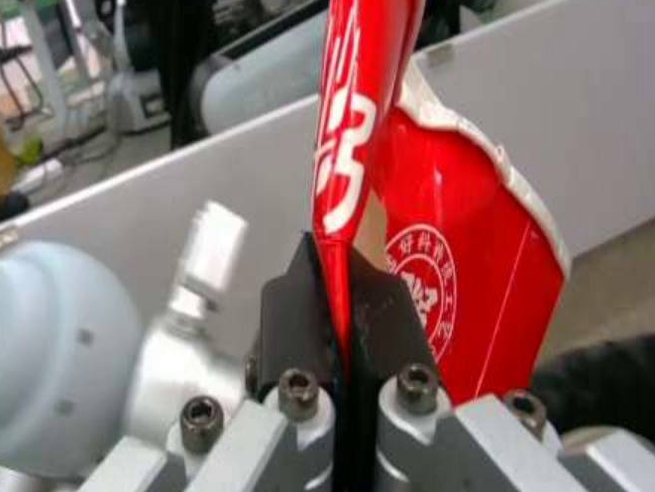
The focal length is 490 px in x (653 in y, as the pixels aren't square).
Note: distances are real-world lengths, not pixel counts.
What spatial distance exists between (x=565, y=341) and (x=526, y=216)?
0.819 m

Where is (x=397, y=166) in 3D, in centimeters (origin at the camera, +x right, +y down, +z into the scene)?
(2.1, -1.9, 15.4)

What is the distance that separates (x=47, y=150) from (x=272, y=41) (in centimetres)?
196.7

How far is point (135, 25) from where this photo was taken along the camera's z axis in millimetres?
2346

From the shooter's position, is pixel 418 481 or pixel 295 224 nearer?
pixel 418 481

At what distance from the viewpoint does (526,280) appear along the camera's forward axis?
172mm

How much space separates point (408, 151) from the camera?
0.508 feet

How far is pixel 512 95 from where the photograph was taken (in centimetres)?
87.4

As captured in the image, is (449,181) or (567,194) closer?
(449,181)

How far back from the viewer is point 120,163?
2.176 meters

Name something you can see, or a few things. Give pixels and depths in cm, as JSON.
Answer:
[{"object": "packet", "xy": [447, 238], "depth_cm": 15.8}]

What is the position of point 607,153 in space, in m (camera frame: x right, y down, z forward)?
(0.535, -0.133, 0.987)

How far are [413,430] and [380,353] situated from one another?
1.7cm

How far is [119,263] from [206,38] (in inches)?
61.57

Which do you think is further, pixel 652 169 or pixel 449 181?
pixel 652 169

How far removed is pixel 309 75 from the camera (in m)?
1.175

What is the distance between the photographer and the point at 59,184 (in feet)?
7.137

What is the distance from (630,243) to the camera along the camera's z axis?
3.461 feet
